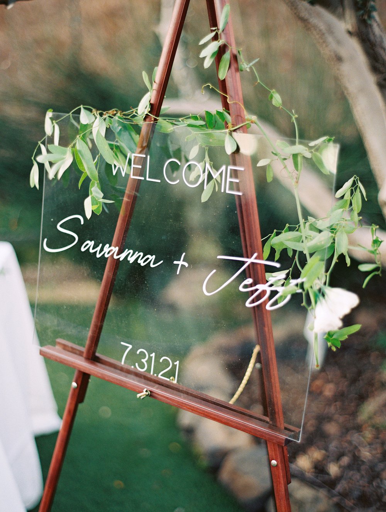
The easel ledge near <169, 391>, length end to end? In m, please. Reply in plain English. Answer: 0.60 m or so.
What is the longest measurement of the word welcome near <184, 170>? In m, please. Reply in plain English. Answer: Probably 0.27 m.
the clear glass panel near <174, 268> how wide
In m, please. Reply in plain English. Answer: Around 0.63 m across.
